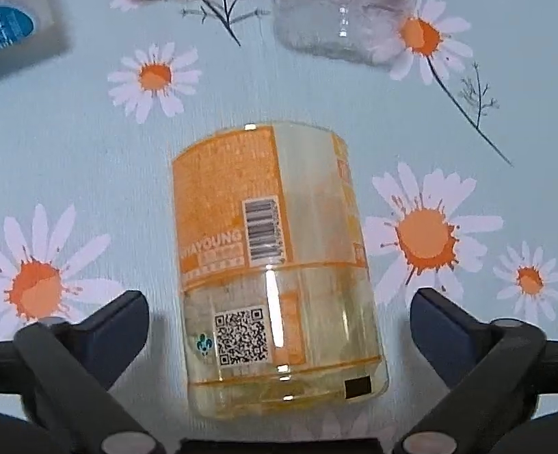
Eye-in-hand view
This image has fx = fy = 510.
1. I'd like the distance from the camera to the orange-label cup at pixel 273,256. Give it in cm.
13.0
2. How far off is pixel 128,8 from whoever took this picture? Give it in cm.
21.7
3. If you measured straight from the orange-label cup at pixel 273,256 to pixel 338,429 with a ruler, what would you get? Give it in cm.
8.1
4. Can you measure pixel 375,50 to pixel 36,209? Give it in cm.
16.4
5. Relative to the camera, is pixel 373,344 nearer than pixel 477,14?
Yep.
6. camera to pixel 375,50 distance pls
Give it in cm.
22.3
